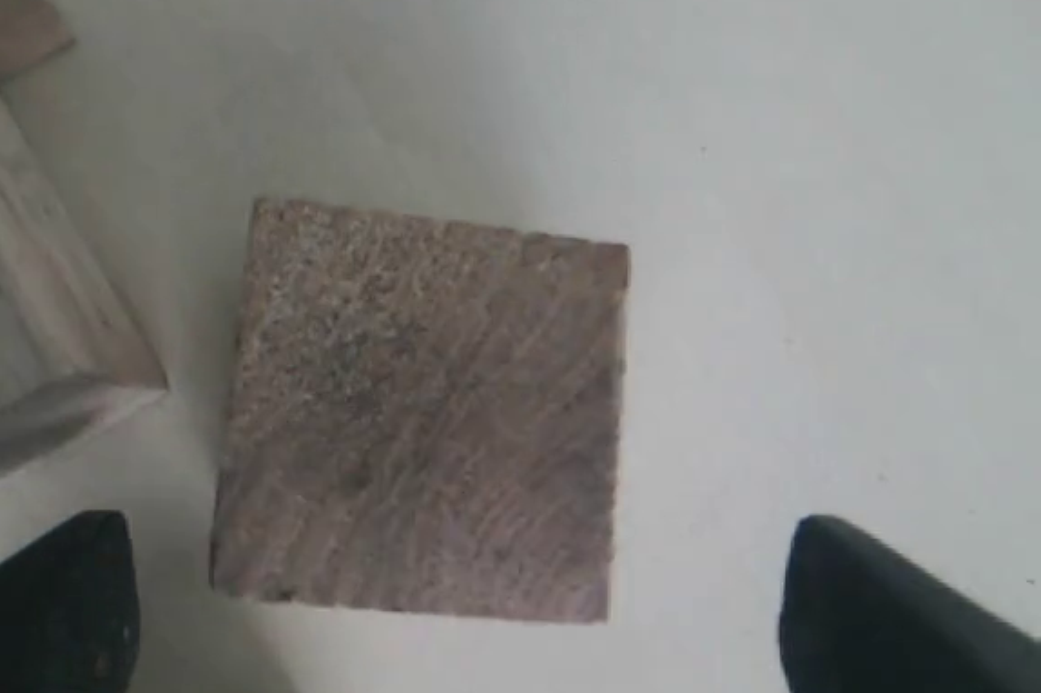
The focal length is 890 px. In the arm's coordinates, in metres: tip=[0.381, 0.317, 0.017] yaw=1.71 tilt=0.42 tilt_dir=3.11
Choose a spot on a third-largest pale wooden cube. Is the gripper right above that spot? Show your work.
Third-largest pale wooden cube: at (427, 409)
Going straight down, the gripper lands at: (454, 566)
Error right in the picture ≈ -0.005 m
Error up in the picture ≈ 0.021 m
Picture right, in the arm's axes = (cos(yaw), sin(yaw)) = (cos(1.71), sin(1.71)) = (-0.139, 0.990)
Picture up, in the arm's axes = (-sin(yaw), cos(yaw)) = (-0.990, -0.139)
Move = error right · picture right + error up · picture up = -0.005 · (-0.139, 0.990) + 0.021 · (-0.990, -0.139) = (-0.020, -0.008) m
New position = tip + move = (0.381, 0.317) + (-0.020, -0.008) = (0.361, 0.309) m
Distance to move = √((-0.020)² + (-0.008)²) = 0.022 m
Lined up (within 0.02 m)? 0.022 ≥ 0.02, so no
